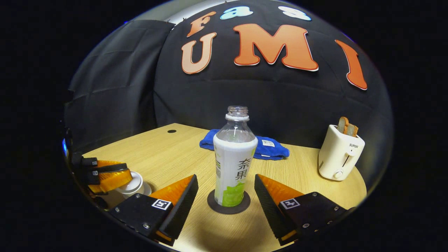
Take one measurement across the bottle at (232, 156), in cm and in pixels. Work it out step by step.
True span ≈ 4.8 cm
Edge pixels: (215, 156), (253, 156)
Span in the image = 253 - 215 = 38 px
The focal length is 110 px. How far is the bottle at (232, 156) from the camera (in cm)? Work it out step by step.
Distance from the camera = focal length × true span / span in the image = 110 × 4.8 / 38 = 13.9 cm
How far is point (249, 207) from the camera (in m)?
0.188
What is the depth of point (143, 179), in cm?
23.9
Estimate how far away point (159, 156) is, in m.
0.373
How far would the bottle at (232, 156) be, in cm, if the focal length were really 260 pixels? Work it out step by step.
Distance from the camera = focal length × true span / span in the image = 260 × 4.8 / 38 = 32.8 cm
